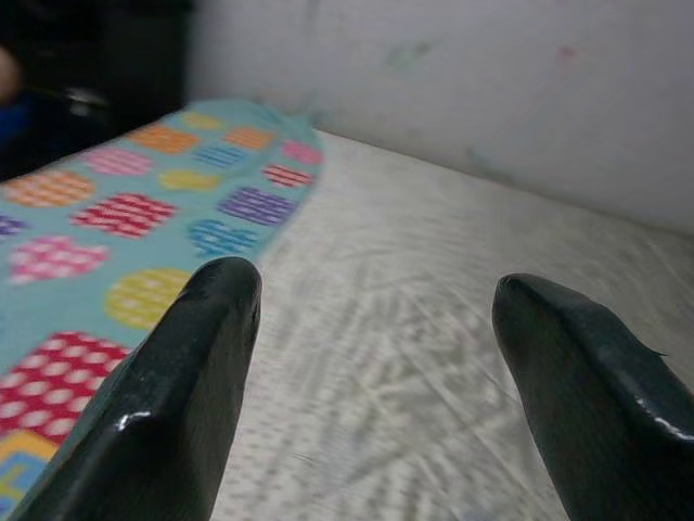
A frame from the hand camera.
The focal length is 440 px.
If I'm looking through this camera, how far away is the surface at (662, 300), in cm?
roughly 92.6 centimeters
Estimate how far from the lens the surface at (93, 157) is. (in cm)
roughly 87.2 centimeters
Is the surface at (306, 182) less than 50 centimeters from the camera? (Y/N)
N
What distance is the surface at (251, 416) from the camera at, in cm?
roughly 48.9 centimeters
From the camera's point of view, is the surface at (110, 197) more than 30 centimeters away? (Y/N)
Y
